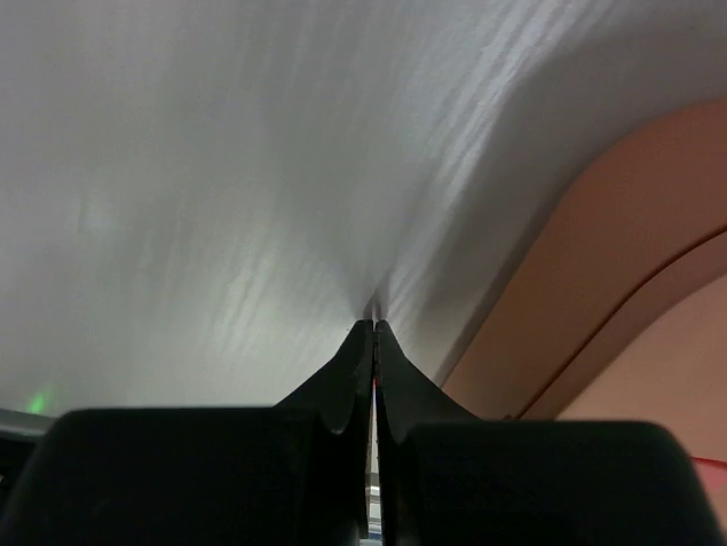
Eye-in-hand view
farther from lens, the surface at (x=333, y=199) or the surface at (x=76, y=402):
the surface at (x=76, y=402)
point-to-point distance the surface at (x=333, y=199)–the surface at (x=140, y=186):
5.1 centimeters
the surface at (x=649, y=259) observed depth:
8.6 centimeters
